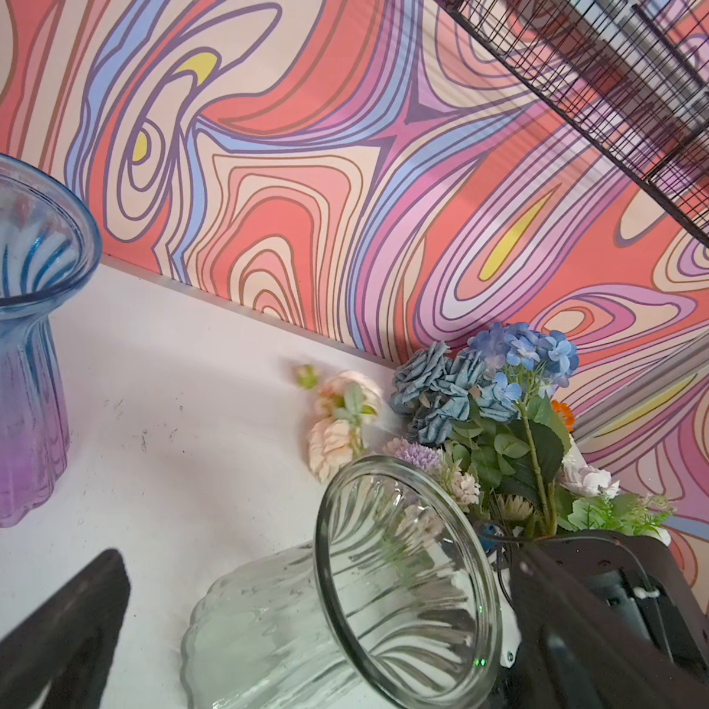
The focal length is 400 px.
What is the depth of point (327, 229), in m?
0.52
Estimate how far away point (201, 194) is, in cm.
47.8
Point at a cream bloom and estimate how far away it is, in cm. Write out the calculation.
Pixel: (329, 436)
Edges: (308, 450), (351, 450)
Size in the image = 351 - 308 = 43 px
True size ≈ 4.9 cm
Distance from the camera = focal length · true size / size in the image = 400 · 4.9 / 43 = 45.6 cm
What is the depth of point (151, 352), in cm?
43.6
